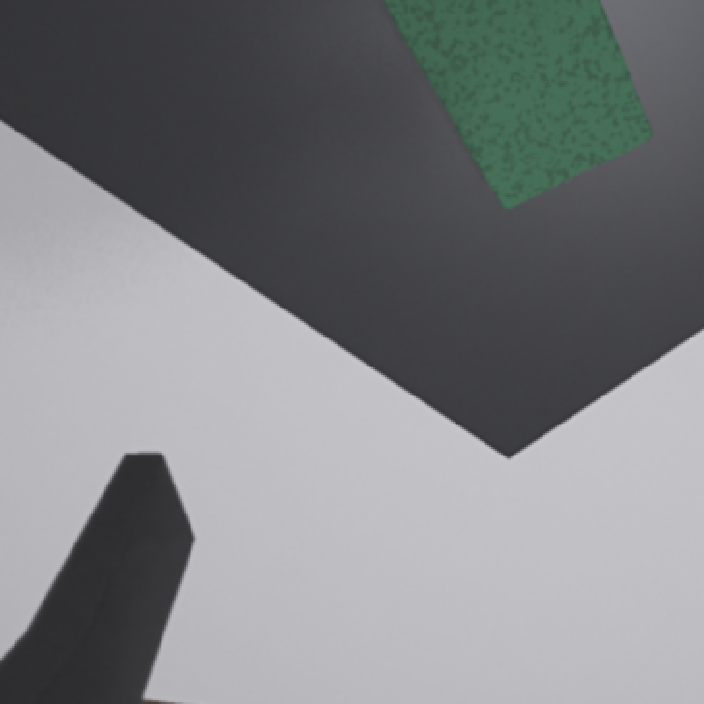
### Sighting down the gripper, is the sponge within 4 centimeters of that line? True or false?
True

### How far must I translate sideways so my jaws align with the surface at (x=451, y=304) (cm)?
Left: 0.2 centimeters

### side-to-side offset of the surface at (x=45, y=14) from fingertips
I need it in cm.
Left: 15.5 centimeters

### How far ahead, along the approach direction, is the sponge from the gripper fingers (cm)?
~19.4 centimeters

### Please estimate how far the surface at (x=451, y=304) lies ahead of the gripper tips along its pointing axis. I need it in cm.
~22.6 centimeters

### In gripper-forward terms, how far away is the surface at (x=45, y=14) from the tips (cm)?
~22.0 centimeters

